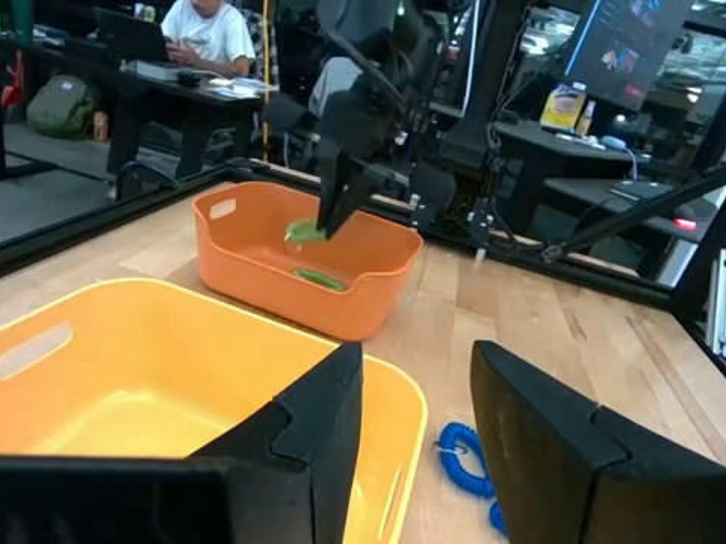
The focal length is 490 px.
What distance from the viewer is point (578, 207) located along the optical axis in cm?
113.5

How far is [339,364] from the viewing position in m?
0.089

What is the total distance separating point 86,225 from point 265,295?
0.766ft

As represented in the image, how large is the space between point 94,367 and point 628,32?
147.5cm

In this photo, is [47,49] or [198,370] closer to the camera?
[198,370]

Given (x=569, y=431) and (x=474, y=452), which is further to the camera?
(x=474, y=452)

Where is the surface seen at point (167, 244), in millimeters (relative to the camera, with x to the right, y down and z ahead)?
(-220, -31, 550)

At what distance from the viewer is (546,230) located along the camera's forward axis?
1215 mm

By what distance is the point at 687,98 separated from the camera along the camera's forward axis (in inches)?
59.19

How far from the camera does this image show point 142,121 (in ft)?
7.136

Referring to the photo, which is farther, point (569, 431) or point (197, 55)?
point (197, 55)

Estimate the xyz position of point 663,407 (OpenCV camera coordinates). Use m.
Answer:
(0.291, 0.131, 0.470)

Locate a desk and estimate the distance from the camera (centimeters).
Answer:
(194, 83), 197.4 centimeters

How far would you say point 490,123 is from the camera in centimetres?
66.7

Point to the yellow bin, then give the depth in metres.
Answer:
(100, 393), 0.298 metres

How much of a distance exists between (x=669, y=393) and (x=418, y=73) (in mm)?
406

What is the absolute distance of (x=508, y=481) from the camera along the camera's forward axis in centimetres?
8.3

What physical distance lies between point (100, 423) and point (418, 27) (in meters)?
0.362

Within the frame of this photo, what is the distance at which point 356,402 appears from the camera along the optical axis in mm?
89
